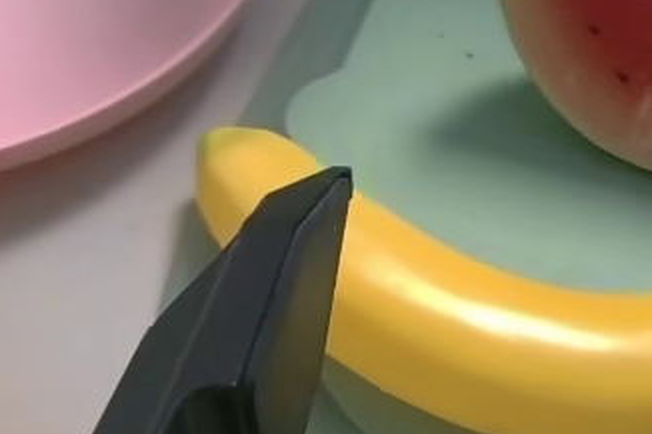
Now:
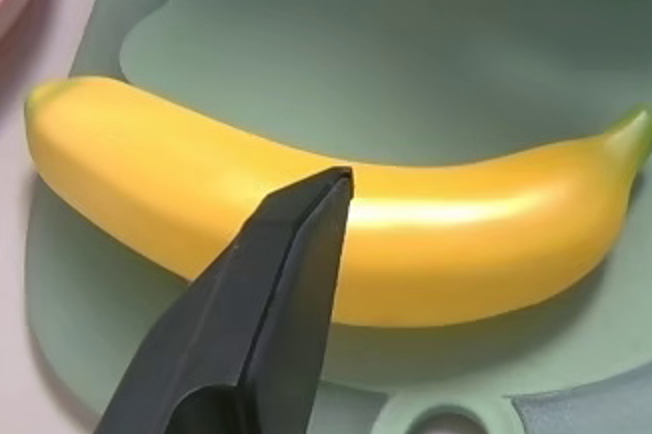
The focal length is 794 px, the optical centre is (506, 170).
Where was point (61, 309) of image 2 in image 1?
hidden
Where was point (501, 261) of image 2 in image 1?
[619, 398]
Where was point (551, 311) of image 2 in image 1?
out of view
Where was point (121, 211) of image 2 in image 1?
hidden
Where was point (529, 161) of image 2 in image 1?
out of view
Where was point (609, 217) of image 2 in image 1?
out of view
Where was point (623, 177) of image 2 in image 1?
out of view
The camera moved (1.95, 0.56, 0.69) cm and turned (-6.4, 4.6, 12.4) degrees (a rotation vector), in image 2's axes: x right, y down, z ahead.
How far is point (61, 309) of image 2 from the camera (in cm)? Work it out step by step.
In image 1: hidden, so can't triangulate
Depth ≈ 18.8 cm
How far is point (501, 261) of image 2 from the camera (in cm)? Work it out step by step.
In image 1: (619, 398)
Lens distortion: small
Without the rotation = (619, 398) rotated by (6.4, -4.6, -12.4) degrees = (588, 282)
Shift in x = 588 − 501 = 87 px
Pixels from centre = 588 − 506 = 82 px
Depth = (focal length × move right − pixels from centre × move ahead) ÷ shift = (794 × 1.95 − 82 × 0.69) ÷ 87 = (1548.3 − 56.58) ÷ 87 = 1491.72 ÷ 87 = 17.1 cm
